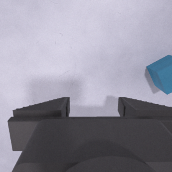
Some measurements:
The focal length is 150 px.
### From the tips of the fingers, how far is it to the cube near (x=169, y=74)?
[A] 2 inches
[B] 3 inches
B

